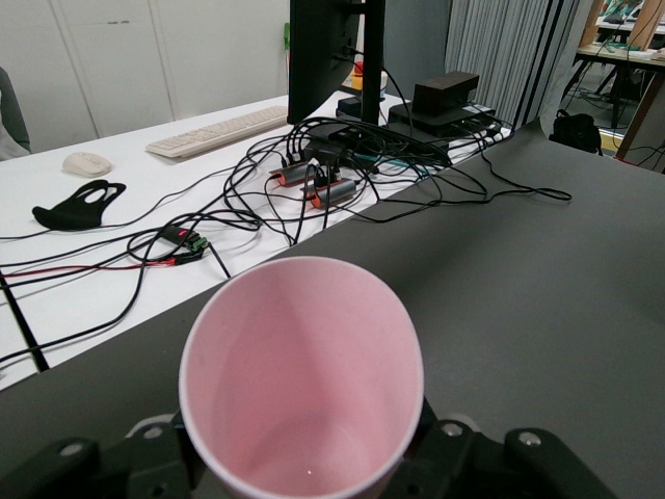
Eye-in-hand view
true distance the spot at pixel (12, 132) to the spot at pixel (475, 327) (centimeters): 141.0
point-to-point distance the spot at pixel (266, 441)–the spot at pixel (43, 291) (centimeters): 56.2
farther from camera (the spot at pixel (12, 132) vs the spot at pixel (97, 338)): spot at pixel (12, 132)
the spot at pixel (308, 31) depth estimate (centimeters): 66.6
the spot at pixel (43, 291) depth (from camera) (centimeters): 56.9
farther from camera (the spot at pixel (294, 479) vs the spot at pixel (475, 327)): spot at pixel (475, 327)
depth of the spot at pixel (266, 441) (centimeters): 16.5
